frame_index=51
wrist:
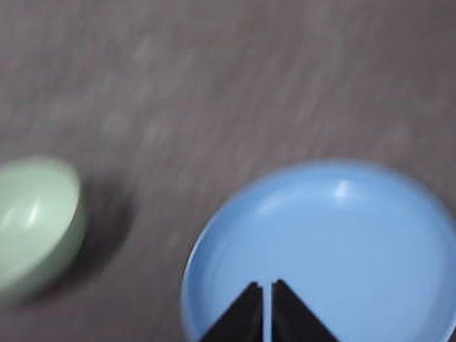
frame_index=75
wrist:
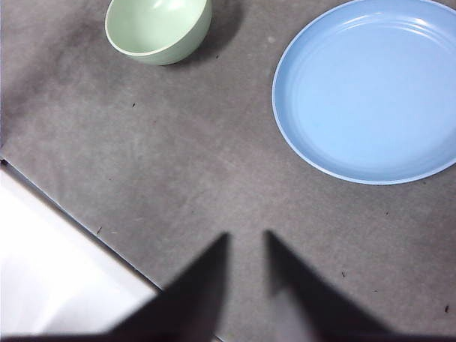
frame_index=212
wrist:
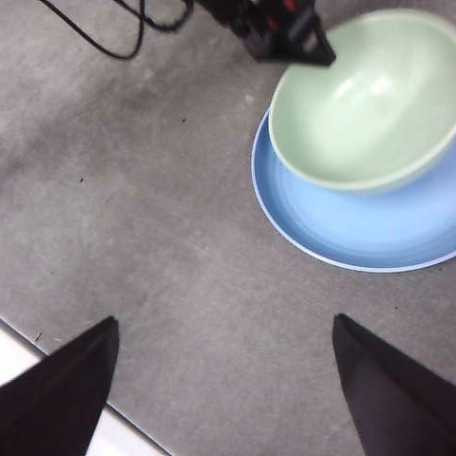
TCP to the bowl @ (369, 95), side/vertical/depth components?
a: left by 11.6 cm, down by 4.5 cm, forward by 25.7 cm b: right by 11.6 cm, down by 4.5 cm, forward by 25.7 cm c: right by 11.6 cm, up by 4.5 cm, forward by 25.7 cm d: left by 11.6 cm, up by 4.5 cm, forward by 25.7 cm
c
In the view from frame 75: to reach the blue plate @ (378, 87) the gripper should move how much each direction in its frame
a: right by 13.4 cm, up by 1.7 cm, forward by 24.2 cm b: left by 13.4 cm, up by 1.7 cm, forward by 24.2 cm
a
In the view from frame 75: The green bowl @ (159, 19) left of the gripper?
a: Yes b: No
a
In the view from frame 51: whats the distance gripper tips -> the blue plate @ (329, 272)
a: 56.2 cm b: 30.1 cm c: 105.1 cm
b
